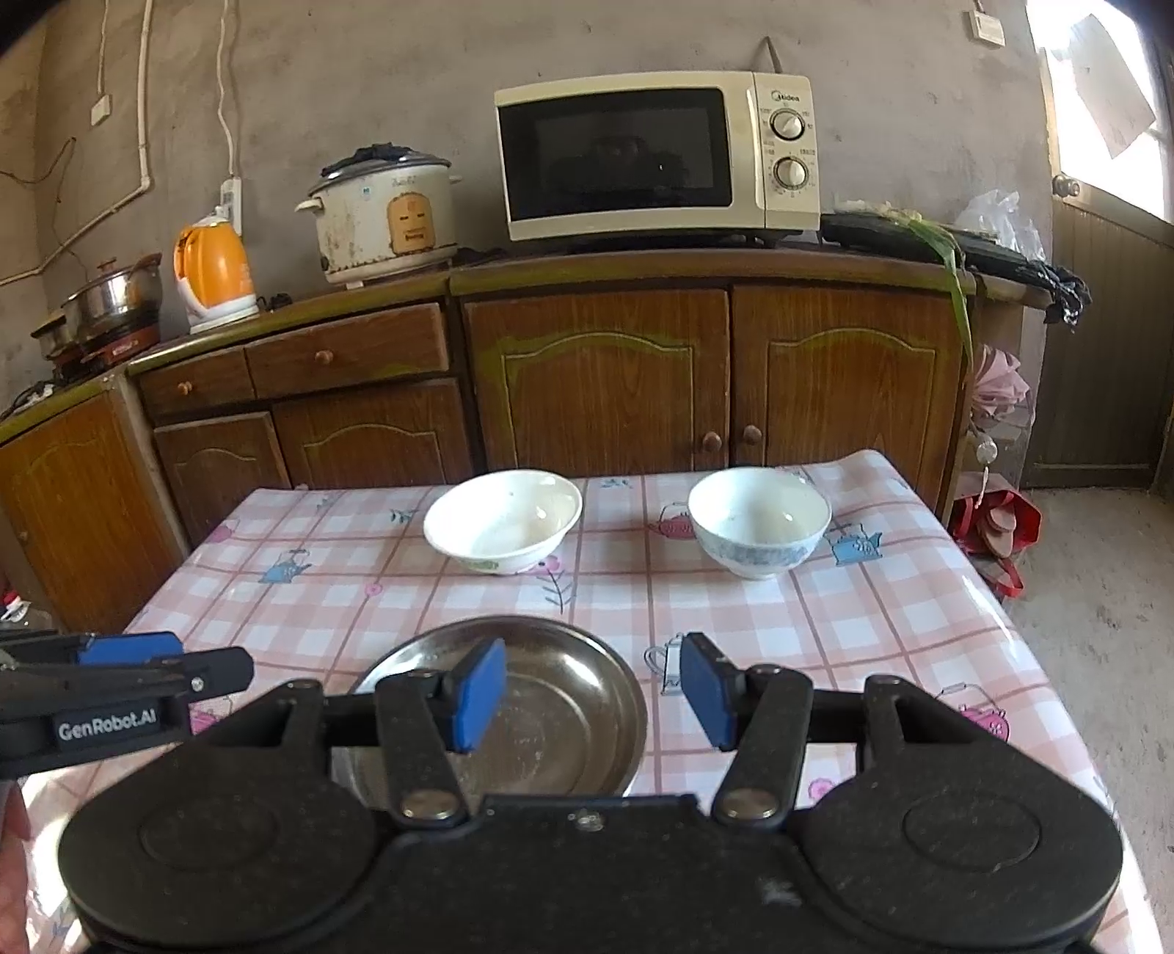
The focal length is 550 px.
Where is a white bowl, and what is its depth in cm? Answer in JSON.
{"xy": [499, 521], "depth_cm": 57.1}
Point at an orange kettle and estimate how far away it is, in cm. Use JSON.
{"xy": [213, 279], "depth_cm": 83.8}
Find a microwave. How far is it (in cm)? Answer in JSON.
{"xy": [629, 150], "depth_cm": 65.5}
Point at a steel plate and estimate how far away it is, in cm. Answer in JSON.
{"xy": [569, 726], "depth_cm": 35.2}
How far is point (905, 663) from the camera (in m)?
0.36
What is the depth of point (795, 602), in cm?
44.9
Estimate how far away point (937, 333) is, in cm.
65.0
